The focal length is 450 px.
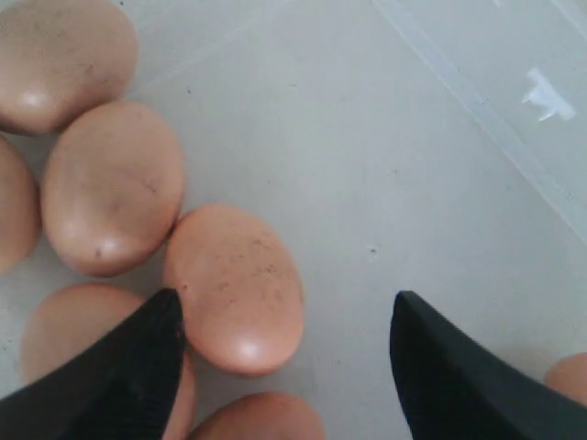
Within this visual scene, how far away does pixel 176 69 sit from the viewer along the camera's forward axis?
0.187 meters

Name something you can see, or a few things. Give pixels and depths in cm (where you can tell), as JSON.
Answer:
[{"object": "clear box", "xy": [413, 183]}, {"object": "brown eggs", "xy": [234, 290], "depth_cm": 12.4}]

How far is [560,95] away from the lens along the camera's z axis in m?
0.200

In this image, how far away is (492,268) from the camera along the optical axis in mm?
208

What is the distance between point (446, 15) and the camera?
21.8 centimetres

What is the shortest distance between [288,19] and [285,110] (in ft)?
0.154

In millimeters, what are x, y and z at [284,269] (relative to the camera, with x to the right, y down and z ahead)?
(-2, 20, 136)

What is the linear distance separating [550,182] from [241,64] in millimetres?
162

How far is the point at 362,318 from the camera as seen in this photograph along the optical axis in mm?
182

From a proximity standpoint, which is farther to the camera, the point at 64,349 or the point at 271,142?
the point at 271,142

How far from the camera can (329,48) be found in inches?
8.44

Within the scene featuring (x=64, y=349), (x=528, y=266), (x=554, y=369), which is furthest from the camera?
(x=528, y=266)

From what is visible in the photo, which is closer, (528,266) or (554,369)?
(554,369)

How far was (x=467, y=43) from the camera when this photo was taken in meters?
0.218

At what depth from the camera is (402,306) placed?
0.358 feet

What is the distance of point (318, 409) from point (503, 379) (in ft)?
0.338

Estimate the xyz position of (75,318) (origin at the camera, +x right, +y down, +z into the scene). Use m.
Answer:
(-0.056, 0.031, 0.119)

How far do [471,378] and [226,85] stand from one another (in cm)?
15.1
